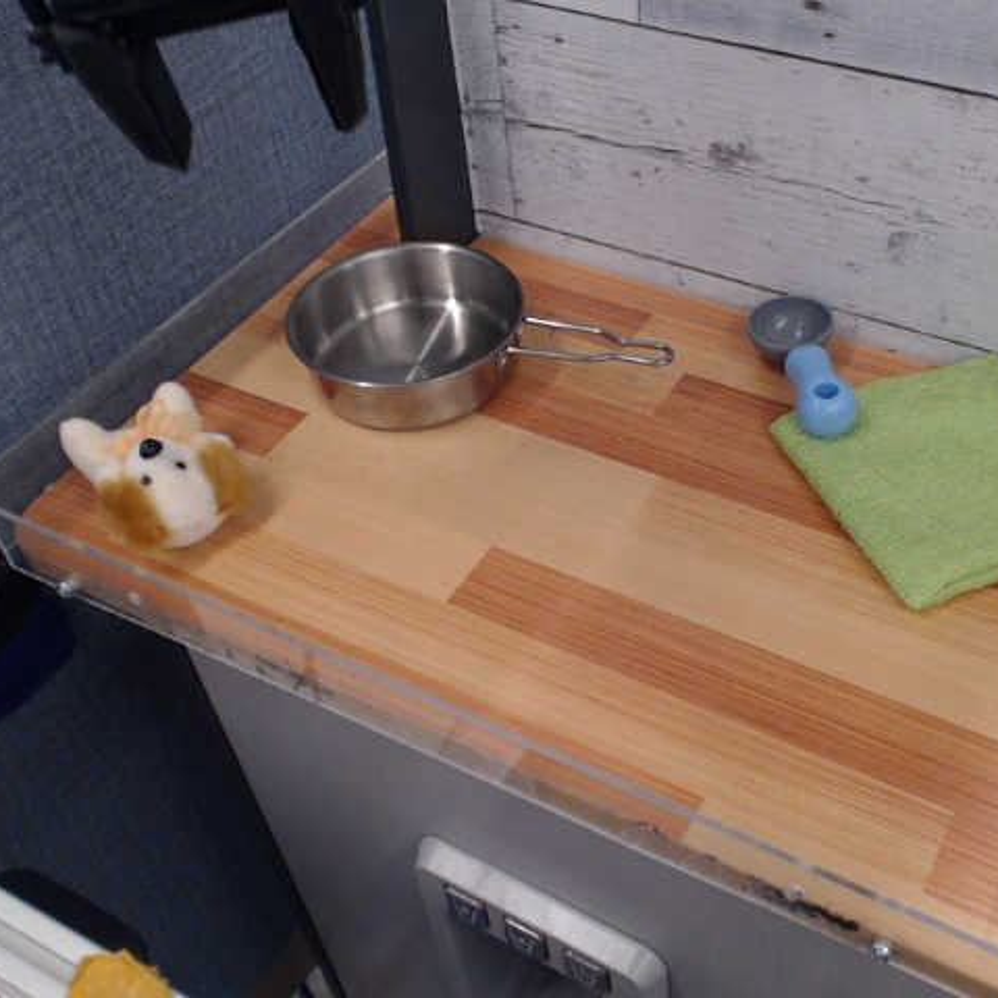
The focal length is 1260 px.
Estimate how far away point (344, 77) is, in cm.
37.0
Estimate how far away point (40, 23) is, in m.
0.353
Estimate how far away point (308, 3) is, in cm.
34.9
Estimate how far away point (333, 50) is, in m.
0.362
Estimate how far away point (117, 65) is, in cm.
35.4
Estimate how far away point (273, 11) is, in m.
0.359
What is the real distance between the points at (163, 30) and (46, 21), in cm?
3.1
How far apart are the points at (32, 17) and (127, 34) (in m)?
0.025
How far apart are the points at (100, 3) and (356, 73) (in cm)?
7.2
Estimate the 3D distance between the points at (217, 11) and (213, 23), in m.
0.004
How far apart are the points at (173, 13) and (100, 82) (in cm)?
2.8
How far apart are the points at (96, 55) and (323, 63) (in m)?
0.061
